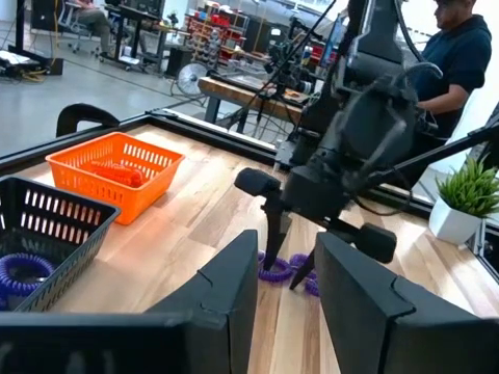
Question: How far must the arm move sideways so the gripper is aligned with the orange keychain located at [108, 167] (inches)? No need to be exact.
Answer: left by 9 inches

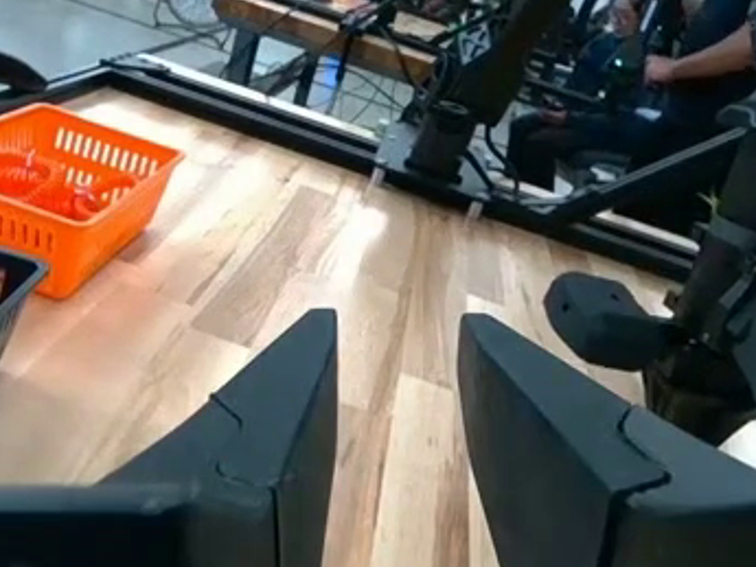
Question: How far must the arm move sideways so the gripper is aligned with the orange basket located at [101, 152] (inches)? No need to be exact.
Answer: left by 7 inches

